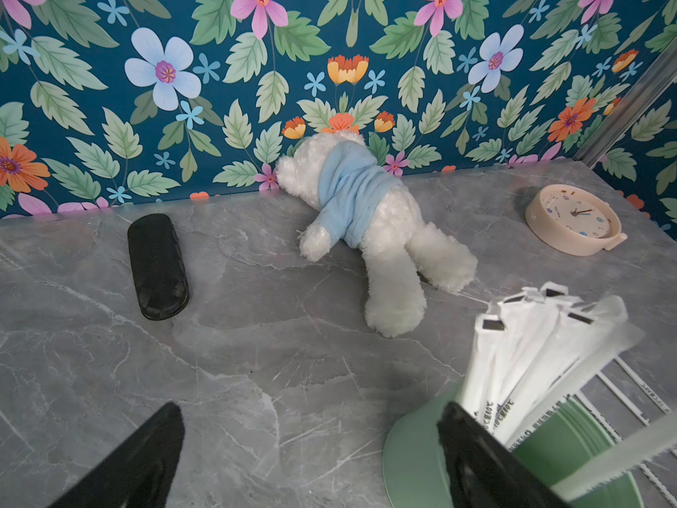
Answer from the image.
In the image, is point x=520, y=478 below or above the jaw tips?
Below

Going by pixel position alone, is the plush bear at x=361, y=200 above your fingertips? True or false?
True

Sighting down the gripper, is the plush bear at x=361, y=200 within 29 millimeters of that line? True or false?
False

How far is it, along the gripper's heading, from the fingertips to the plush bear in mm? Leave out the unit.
294

